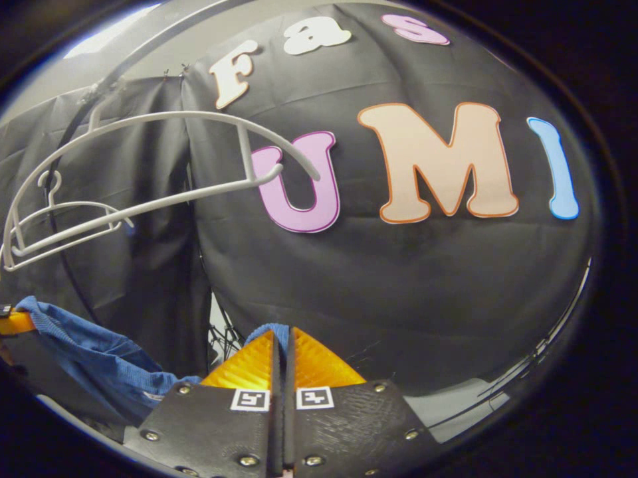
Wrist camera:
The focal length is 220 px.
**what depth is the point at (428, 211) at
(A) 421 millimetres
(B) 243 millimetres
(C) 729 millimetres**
A

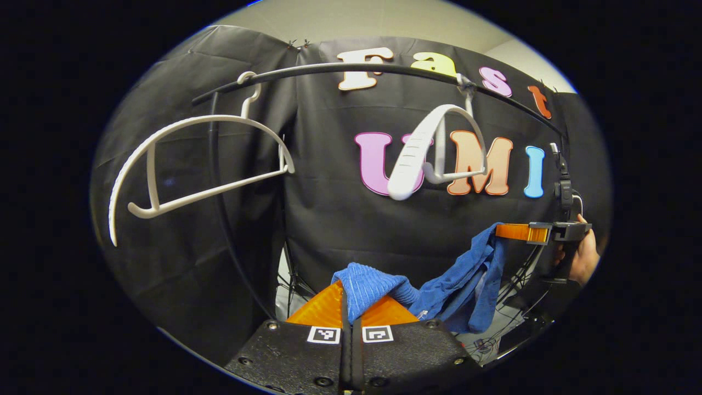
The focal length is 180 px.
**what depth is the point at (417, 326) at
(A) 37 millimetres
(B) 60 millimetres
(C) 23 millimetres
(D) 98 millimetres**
B

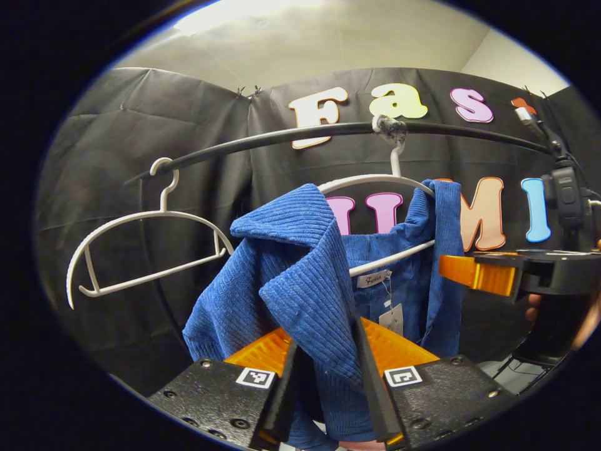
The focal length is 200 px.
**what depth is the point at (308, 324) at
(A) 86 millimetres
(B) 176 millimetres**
A

